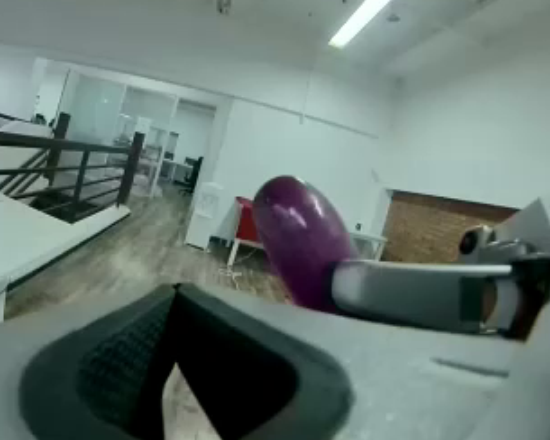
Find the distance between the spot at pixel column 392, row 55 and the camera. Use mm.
3775 mm.
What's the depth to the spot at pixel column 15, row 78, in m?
2.953 m.
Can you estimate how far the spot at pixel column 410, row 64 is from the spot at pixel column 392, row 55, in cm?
30.4 cm.
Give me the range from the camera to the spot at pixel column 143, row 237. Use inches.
123.6 in.
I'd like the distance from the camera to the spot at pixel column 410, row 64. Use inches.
145.8 in.
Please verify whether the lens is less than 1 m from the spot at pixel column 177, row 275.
No.
